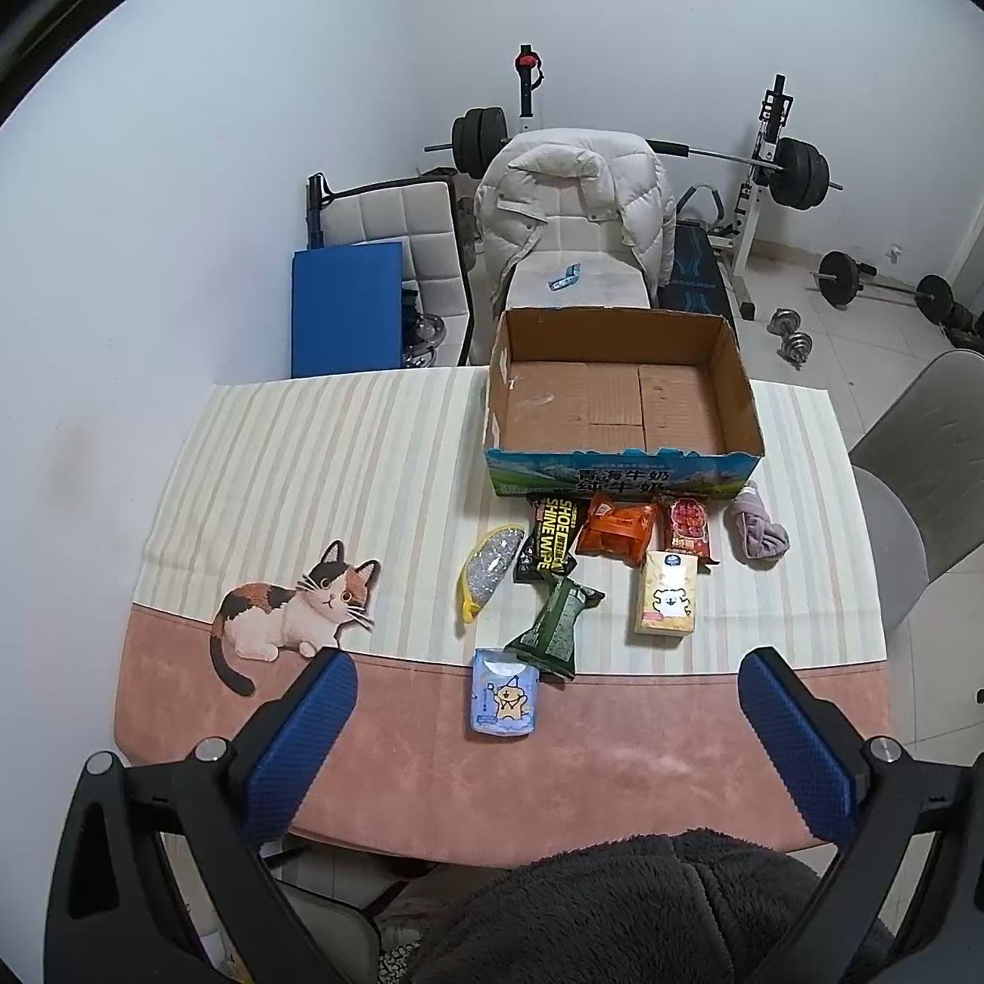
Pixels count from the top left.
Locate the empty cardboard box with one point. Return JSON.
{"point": [741, 380]}
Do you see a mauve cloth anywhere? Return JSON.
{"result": true}
